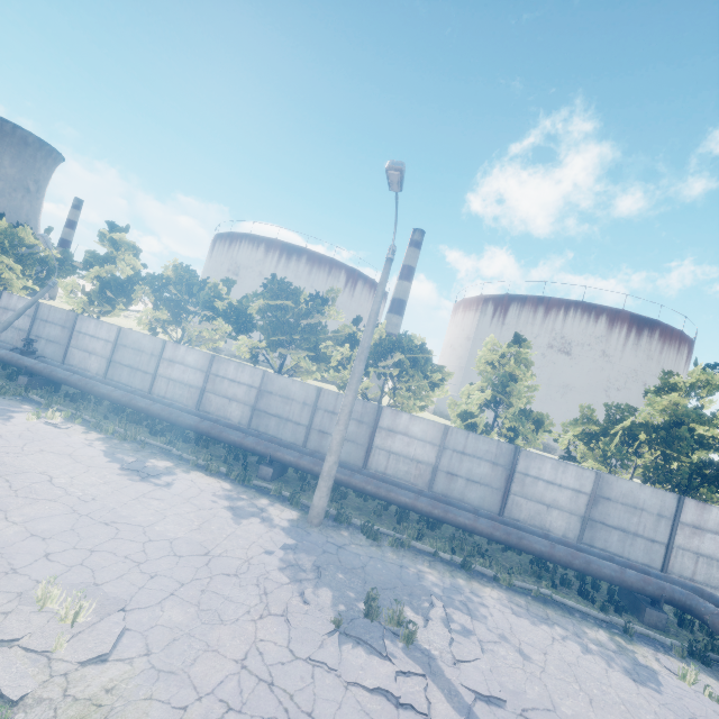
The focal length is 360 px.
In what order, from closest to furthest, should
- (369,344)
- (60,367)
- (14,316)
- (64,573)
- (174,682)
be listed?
(174,682)
(64,573)
(369,344)
(60,367)
(14,316)

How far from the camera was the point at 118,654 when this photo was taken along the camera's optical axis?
514cm

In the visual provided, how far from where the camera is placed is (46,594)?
17.9ft

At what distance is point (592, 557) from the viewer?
442 inches

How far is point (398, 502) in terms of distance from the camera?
40.6 ft

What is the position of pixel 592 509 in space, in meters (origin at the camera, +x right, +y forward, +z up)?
(8.95, 13.80, -5.76)

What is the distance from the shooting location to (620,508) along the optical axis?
13.6 m

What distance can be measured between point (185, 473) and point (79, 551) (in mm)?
5069

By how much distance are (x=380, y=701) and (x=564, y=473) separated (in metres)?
11.3

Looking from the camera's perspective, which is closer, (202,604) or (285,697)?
(285,697)

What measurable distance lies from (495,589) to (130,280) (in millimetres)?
24903

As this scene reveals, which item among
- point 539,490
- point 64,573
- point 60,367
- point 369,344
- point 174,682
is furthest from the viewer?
point 60,367

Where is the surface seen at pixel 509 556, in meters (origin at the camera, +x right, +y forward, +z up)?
(5.36, 12.85, -7.05)

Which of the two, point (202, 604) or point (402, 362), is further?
point (402, 362)

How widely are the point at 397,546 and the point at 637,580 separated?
7.25m

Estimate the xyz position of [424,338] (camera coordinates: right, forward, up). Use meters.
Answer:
(3.96, 22.03, 1.27)

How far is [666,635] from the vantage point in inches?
408

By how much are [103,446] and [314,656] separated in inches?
409

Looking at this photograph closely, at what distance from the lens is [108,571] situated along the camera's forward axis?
6676mm

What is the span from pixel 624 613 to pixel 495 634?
19.4 feet

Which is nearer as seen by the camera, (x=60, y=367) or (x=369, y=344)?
(x=369, y=344)

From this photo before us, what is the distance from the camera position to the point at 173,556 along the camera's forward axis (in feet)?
25.0

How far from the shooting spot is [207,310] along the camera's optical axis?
78.2 feet
